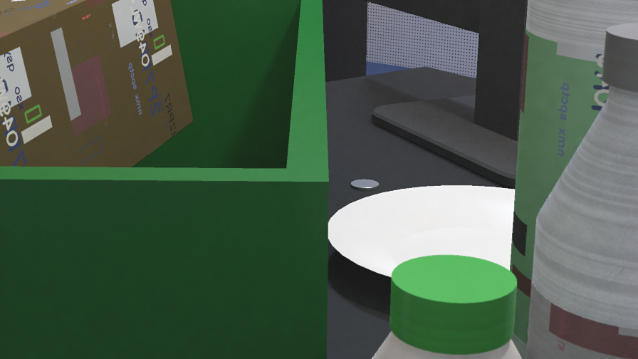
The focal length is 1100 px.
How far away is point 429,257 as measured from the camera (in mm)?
277

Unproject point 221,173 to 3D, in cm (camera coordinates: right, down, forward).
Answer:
(-3.1, -0.2, 34.6)

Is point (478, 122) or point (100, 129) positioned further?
point (478, 122)

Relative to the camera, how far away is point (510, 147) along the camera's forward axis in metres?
0.781

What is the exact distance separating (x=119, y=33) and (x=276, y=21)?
7.77 inches

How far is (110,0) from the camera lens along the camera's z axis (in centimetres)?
52.1

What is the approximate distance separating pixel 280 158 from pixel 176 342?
39.1cm

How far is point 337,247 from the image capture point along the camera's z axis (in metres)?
0.567

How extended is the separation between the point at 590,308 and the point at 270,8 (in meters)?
0.462

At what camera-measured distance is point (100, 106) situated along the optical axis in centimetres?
51.1

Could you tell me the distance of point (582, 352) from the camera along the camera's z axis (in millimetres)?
286

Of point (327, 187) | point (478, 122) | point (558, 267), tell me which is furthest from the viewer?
point (478, 122)

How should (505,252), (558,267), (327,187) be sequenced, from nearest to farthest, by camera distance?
(558,267) → (327,187) → (505,252)

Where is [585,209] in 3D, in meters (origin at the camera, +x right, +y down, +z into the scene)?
(0.068, 0.008, 0.282)

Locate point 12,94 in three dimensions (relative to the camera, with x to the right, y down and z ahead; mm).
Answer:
(-125, -35, 449)

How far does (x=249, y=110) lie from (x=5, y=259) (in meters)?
0.393

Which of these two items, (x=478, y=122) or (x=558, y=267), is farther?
(x=478, y=122)

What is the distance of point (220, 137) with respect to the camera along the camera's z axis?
0.735 metres

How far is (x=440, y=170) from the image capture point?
75.9 centimetres

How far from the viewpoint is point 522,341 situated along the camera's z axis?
41.5 cm

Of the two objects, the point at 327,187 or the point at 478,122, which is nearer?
the point at 327,187
